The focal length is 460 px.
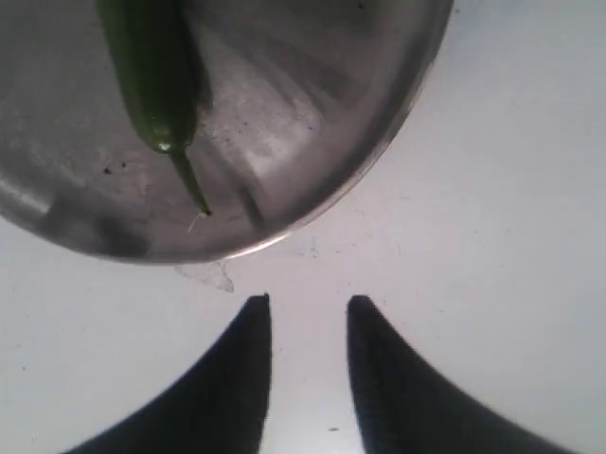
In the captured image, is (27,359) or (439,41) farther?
(27,359)

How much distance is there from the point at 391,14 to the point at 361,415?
0.444 ft

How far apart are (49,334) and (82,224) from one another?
89 millimetres

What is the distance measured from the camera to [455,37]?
0.571 feet

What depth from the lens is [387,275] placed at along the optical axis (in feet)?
0.707

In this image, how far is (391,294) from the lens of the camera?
0.718ft

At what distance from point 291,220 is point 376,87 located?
68 millimetres

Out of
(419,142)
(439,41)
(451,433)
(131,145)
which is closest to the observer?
(451,433)

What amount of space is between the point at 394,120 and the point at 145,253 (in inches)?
5.27

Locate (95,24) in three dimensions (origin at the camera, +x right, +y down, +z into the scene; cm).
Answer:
(-8.7, -7.7, 19.9)

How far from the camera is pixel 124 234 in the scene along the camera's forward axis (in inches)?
9.05

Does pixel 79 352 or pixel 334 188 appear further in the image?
pixel 79 352

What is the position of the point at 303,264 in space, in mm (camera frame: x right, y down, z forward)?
(1, 28, 224)

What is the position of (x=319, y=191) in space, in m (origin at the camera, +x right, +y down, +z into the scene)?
(0.008, -0.006, 0.200)

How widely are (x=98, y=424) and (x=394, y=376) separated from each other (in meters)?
0.281

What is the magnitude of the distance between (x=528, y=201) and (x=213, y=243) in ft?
0.450

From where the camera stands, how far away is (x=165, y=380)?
0.270m

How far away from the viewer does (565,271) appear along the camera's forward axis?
196mm

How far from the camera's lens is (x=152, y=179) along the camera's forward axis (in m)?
0.221

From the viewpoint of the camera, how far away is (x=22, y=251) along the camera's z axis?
259 millimetres

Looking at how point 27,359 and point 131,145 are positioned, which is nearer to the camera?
point 131,145

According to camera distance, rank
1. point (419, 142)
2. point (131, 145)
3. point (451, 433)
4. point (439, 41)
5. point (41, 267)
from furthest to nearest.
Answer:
point (41, 267)
point (131, 145)
point (419, 142)
point (439, 41)
point (451, 433)

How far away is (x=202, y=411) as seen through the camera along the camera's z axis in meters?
0.069
